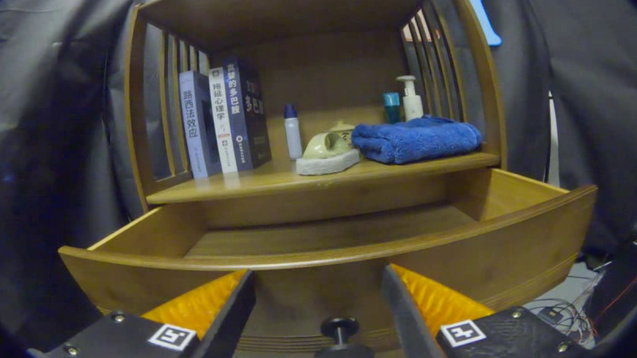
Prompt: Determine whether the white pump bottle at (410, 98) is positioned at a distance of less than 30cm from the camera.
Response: No.

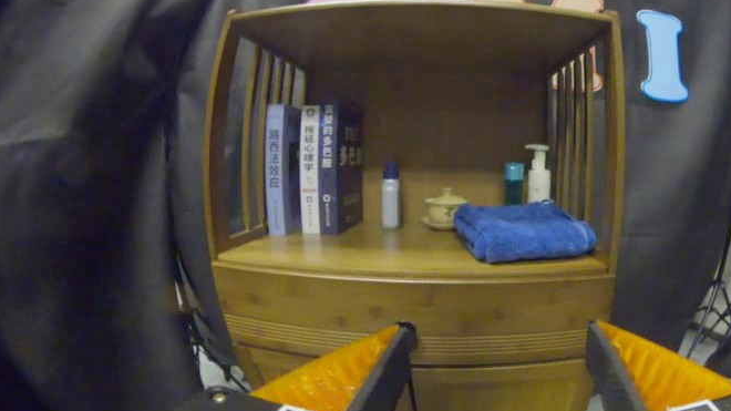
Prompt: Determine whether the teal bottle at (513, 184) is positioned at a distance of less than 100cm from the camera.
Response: Yes.

